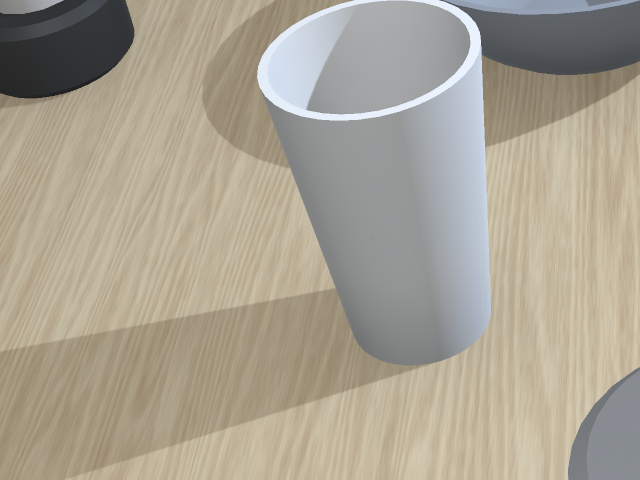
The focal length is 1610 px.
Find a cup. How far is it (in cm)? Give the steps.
Pixel: (391, 167)
Opposite edges: (297, 185), (485, 178)
Apparent span = √((485 − 297)² + (185 − 178)²) = 188 px
Physical span ≈ 5.6 cm
Depth = focal length × physical span ÷ apparent span = 1610 × 5.6 ÷ 188 = 48.0 cm
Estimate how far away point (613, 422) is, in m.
0.323
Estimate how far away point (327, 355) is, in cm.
52.1
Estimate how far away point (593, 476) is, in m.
0.313
